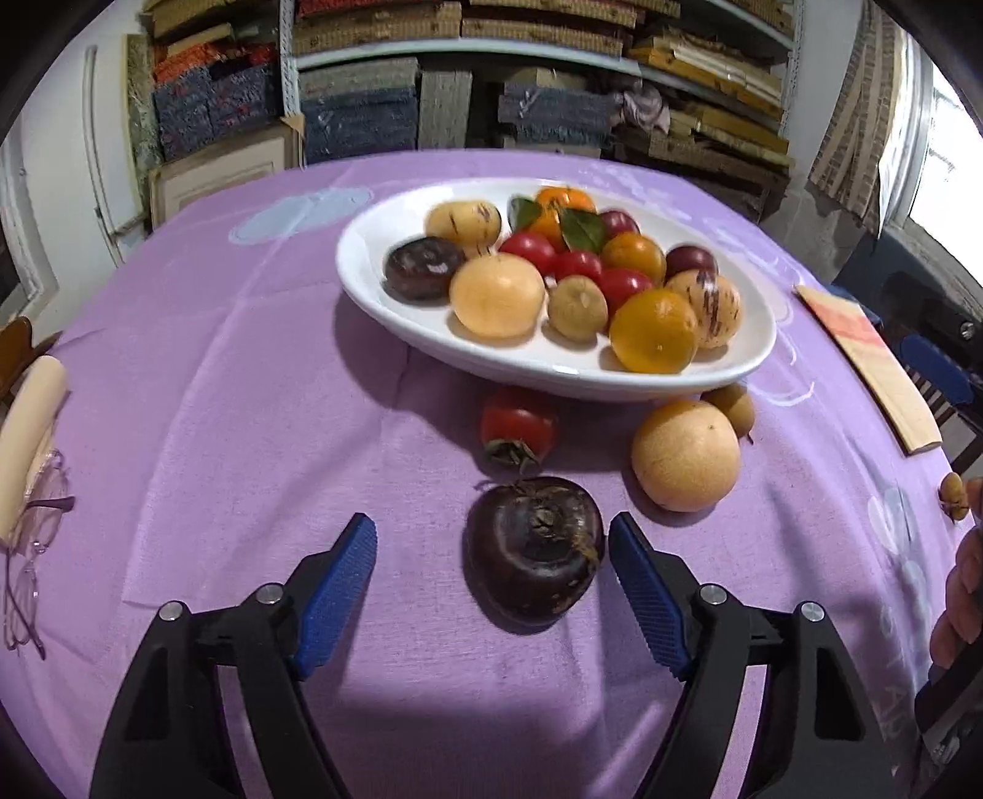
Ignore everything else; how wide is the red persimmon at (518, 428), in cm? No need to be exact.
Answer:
Just about 3 centimetres.
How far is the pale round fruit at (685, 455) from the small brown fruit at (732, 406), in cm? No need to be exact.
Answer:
I'd say 5 centimetres.
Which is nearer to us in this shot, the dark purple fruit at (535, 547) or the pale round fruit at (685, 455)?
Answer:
Going with the dark purple fruit.
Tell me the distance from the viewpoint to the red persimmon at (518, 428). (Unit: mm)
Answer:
Maybe 125 millimetres.
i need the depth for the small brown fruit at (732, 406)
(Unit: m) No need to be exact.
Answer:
I'd estimate 0.14 metres.
